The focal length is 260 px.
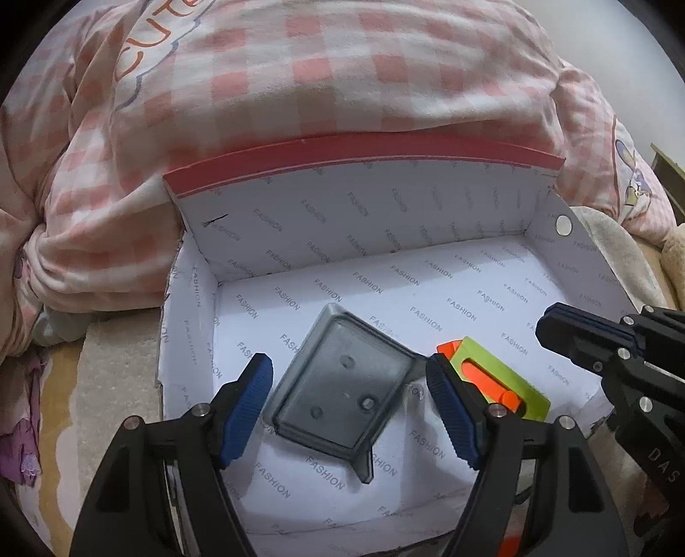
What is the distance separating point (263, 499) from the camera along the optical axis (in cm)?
9.3

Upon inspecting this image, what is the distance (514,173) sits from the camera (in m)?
0.147

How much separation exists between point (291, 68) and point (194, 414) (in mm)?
142

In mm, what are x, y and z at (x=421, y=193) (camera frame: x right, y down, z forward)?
(46, -59, 152)

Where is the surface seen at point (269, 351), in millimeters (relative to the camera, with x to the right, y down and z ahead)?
(-45, 36, 142)

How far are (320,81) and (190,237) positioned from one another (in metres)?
0.107

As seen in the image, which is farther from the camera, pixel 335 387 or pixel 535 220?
pixel 535 220

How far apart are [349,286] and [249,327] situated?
0.226 ft

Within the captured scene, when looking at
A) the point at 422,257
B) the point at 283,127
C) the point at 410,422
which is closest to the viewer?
the point at 283,127

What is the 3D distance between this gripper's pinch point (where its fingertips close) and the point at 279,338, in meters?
0.043

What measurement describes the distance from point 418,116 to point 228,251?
13.2 centimetres

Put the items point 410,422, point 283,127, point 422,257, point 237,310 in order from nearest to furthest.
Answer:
point 283,127
point 410,422
point 237,310
point 422,257

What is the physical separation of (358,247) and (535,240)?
17.1 centimetres

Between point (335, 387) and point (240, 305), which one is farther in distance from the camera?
point (240, 305)

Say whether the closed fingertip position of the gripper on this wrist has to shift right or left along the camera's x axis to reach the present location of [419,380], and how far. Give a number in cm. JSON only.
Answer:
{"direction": "right", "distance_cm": 3.9}

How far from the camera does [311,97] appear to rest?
0.092 metres

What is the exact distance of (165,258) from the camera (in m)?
0.127

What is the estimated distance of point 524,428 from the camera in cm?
6.3

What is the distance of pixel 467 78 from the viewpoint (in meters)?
0.102

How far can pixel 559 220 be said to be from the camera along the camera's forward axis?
0.544 ft

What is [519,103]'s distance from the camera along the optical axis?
0.360 feet

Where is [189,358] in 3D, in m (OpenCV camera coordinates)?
(-0.078, 0.035, 0.108)

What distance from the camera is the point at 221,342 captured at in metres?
0.144

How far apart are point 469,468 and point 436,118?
0.181 meters

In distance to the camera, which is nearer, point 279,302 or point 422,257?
point 279,302

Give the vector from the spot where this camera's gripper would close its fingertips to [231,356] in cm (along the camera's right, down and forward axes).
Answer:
(-6.8, 0.6, 0.8)

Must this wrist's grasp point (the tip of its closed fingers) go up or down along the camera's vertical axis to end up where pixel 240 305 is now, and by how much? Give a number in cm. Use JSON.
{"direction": "up", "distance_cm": 2.3}
